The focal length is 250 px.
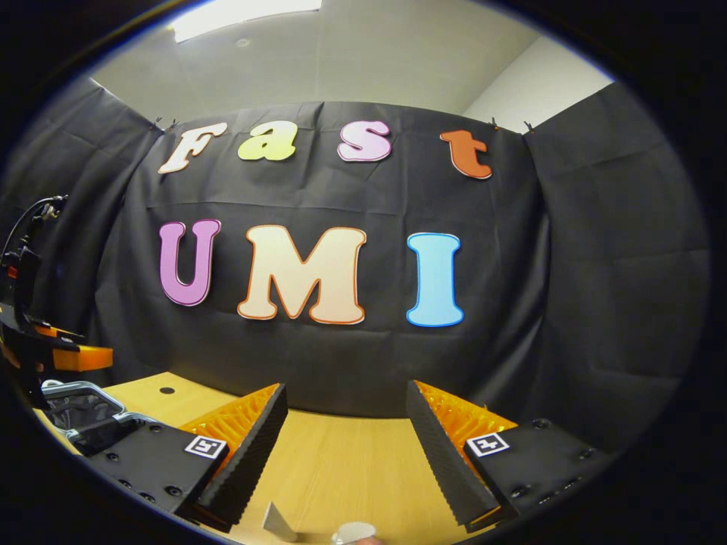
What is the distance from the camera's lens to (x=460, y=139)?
34.72 inches

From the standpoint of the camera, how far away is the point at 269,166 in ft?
2.653

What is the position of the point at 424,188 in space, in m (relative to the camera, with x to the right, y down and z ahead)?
(0.227, -0.350, 0.828)

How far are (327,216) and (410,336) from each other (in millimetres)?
514

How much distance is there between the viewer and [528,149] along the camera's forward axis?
880 mm

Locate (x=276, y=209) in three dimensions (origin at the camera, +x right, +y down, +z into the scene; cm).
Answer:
(-29.8, -24.9, 77.0)

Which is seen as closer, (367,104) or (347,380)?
(347,380)

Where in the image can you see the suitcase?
[73, 405]

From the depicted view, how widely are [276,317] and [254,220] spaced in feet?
1.239

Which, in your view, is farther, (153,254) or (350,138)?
(350,138)

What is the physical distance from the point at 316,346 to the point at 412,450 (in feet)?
1.537

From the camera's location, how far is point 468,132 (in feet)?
2.931

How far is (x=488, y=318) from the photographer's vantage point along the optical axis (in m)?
0.745

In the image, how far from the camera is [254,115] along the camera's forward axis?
865 millimetres

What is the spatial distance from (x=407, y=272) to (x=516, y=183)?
69.9cm

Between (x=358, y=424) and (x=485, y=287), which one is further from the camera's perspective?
(x=485, y=287)

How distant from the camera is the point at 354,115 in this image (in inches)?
35.18

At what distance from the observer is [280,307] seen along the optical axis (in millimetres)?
706
